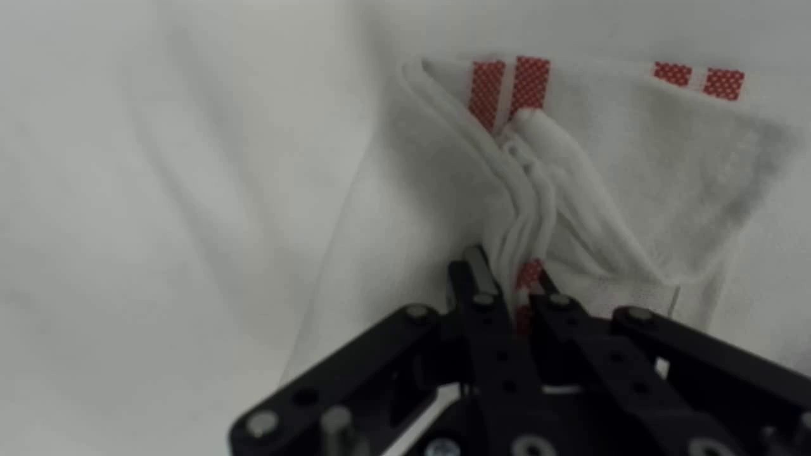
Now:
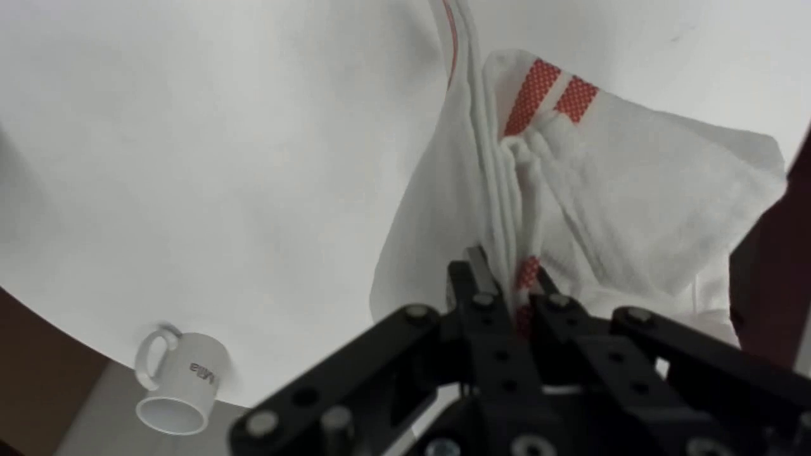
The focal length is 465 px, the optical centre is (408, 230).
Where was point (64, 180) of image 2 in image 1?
out of view
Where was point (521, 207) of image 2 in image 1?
moved
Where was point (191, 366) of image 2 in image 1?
out of view
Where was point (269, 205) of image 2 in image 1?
hidden
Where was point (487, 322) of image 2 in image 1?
on the gripper
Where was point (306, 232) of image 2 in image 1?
out of view
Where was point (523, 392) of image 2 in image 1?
on the gripper
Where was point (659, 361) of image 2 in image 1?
on the gripper
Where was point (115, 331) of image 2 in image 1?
out of view
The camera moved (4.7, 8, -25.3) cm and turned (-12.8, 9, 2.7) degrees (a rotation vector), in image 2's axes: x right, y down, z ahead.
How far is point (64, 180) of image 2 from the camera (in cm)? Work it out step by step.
Same point in image 1: out of view, so can't triangulate
Depth ≈ 47.9 cm
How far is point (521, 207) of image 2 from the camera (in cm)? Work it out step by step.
Same point in image 1: it moved, so can't triangulate
Depth ≈ 16.1 cm
